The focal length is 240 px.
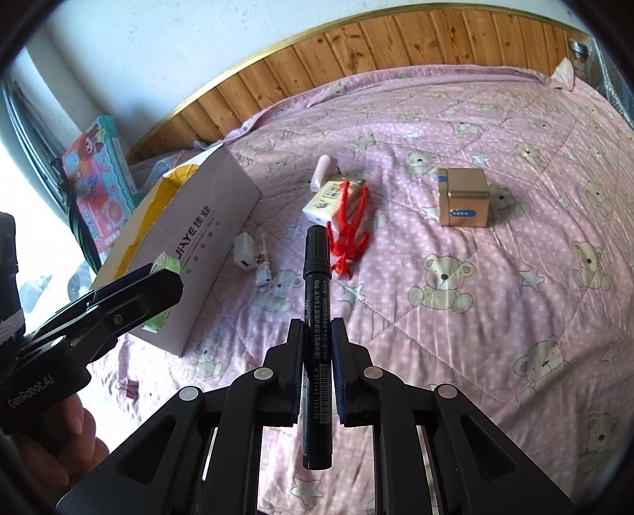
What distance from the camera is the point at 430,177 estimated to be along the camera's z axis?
0.904 ft

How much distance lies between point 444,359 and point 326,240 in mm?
132

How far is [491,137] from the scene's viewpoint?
0.267m

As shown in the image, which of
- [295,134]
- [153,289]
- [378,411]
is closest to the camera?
[378,411]

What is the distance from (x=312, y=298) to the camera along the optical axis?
12.4cm

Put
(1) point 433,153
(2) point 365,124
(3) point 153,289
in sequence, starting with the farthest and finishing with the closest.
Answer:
1. (2) point 365,124
2. (1) point 433,153
3. (3) point 153,289

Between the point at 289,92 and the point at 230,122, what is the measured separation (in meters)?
0.235

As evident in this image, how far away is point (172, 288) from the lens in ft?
0.340

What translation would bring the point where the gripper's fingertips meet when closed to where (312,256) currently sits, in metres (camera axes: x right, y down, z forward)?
(-0.002, -0.040, 0.009)

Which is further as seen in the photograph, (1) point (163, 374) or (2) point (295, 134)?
(2) point (295, 134)

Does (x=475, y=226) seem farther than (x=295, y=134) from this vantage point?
No

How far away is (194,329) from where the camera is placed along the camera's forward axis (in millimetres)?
303

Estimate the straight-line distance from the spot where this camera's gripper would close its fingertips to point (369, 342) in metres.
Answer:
0.091

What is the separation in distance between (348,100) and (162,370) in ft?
2.294

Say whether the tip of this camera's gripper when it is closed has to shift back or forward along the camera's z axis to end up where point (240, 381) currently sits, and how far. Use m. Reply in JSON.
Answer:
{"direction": "back", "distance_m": 0.055}

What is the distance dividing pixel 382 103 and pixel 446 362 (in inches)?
21.29

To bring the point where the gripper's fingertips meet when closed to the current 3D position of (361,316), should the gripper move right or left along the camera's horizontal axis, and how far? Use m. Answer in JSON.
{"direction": "right", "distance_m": 0.043}

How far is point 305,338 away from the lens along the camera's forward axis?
0.114 m

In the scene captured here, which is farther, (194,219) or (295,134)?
(295,134)

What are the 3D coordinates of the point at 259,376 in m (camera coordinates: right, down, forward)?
(-0.019, 0.040, 0.077)

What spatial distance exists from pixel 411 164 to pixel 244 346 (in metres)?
0.319

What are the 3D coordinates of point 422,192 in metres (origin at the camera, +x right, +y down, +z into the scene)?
(0.131, -0.084, 0.264)

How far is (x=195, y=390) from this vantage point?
67 millimetres

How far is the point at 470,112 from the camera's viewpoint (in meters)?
0.323

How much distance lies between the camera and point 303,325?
0.119 m

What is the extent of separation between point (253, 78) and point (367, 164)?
1.659 feet

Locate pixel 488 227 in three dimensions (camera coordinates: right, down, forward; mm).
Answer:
(181, -37, 204)
